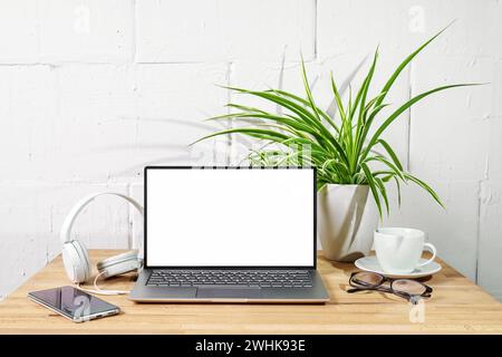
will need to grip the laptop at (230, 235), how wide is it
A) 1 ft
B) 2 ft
A
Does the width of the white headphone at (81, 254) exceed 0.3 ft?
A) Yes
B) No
A
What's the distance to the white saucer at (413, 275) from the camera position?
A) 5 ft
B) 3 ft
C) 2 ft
A
